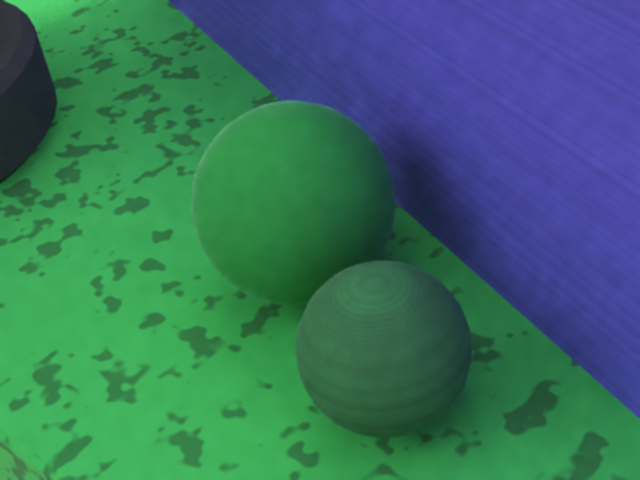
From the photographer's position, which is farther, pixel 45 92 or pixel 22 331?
pixel 45 92

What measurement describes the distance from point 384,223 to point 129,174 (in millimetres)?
122

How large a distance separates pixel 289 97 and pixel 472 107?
131mm

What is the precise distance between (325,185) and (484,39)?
5.5 centimetres

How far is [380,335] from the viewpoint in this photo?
0.255m

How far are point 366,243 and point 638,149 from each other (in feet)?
0.291

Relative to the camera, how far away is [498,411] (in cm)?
28.3

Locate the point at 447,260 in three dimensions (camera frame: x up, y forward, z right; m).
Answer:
(-0.006, 0.332, 0.037)

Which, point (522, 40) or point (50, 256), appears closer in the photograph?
point (522, 40)

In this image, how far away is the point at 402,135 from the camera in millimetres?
332

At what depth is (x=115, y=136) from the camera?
413mm

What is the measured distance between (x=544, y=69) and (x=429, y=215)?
0.312 feet

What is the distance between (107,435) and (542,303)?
11.9 cm

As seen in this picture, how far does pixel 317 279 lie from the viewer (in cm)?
29.8

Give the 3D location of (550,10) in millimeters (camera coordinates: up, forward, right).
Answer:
(48, 238, 48)

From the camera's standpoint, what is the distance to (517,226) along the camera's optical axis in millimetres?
291

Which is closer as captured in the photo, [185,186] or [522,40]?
[522,40]

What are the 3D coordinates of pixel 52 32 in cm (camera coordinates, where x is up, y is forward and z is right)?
(8.9, 48.7, -11.5)

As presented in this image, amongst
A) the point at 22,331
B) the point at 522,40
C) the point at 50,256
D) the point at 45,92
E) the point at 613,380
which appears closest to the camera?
the point at 522,40

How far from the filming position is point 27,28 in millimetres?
417

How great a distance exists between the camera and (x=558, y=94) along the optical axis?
0.248 m

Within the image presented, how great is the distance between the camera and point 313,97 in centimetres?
38.4

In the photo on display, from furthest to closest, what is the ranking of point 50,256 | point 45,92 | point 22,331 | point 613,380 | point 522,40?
point 45,92
point 50,256
point 22,331
point 613,380
point 522,40
